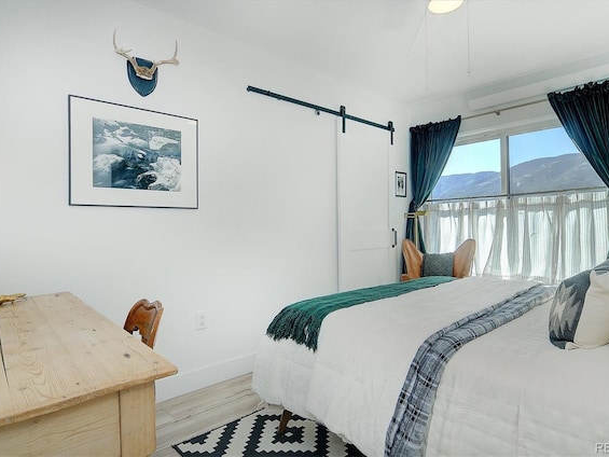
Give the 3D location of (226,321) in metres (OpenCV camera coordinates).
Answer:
(-0.61, 0.74, 2.94)

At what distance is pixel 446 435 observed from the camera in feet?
4.09

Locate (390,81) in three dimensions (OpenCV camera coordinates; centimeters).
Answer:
(92, -156, 383)

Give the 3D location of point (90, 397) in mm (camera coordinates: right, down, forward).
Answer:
(-451, 356, 793)

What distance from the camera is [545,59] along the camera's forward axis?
3.24 meters

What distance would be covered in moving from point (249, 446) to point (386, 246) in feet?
9.37

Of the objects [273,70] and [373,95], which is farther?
[373,95]

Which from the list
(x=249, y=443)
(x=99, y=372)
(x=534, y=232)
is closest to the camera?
(x=99, y=372)

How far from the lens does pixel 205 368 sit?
278 centimetres

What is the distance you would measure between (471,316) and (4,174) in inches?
100

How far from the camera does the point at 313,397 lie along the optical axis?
1714mm

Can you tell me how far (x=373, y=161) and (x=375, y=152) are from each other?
0.11 m

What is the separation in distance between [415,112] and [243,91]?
2.48 meters

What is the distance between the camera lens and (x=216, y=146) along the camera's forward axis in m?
2.89

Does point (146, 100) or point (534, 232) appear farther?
point (534, 232)

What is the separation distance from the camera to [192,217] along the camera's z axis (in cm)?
275

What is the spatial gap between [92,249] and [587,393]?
8.29 ft

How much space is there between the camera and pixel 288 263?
132 inches

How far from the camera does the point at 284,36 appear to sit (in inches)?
116

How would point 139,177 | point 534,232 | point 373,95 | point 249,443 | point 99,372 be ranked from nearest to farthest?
point 99,372, point 249,443, point 139,177, point 534,232, point 373,95

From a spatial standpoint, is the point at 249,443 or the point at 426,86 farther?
the point at 426,86

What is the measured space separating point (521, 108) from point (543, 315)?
106 inches

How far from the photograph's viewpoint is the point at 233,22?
2744 millimetres
